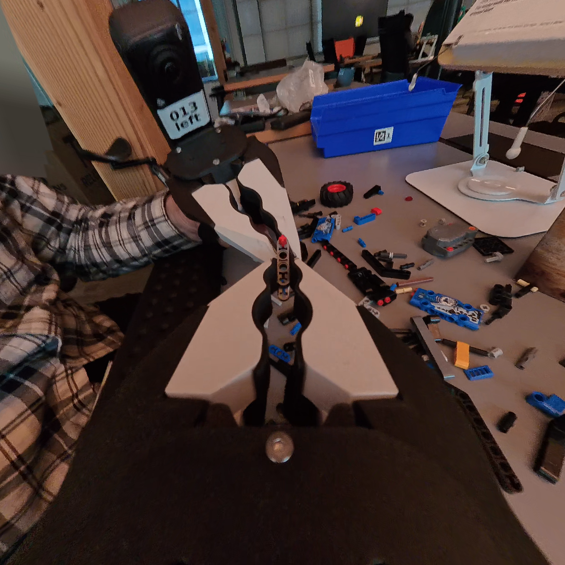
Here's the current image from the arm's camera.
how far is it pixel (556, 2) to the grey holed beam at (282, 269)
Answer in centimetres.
Roughly 40.3 centimetres.

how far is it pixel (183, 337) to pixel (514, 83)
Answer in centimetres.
Roughly 298.7 centimetres.

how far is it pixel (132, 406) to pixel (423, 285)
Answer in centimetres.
Roughly 27.8 centimetres.

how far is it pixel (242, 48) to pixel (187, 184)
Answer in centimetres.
Roughly 620.4 centimetres.

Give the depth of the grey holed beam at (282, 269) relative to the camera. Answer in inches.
Roughly 5.4 inches.

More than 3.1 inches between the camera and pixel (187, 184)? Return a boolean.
True

